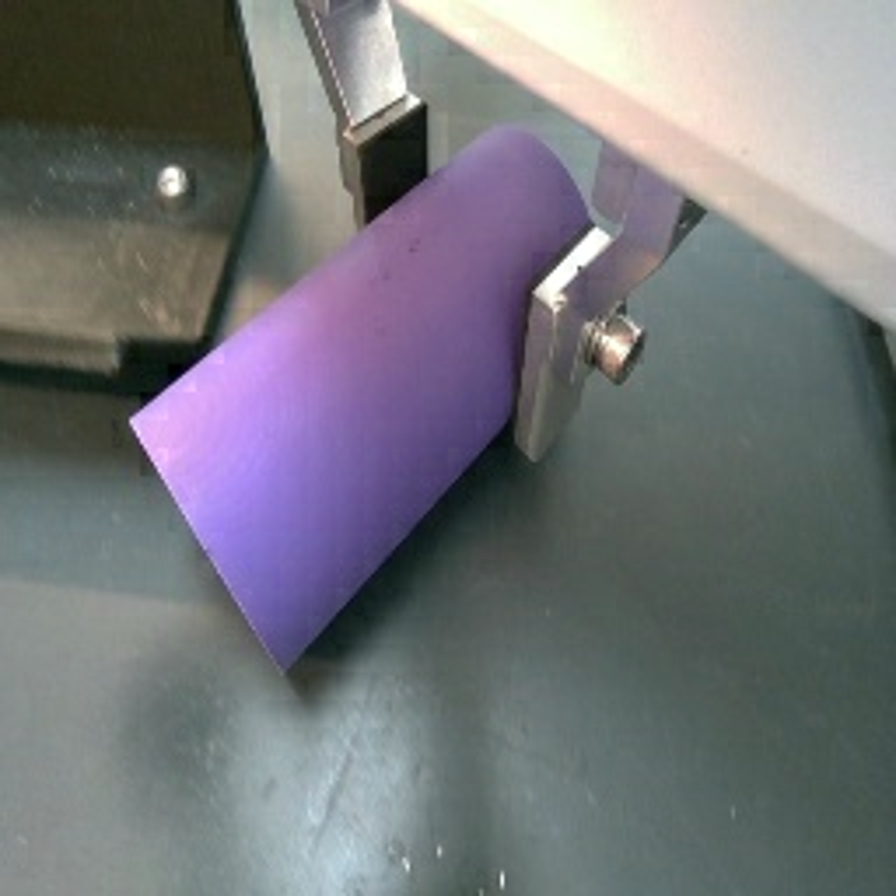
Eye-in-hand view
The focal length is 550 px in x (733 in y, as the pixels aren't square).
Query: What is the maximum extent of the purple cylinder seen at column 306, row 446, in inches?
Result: 4 in
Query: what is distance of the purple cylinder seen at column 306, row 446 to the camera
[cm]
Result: 11 cm
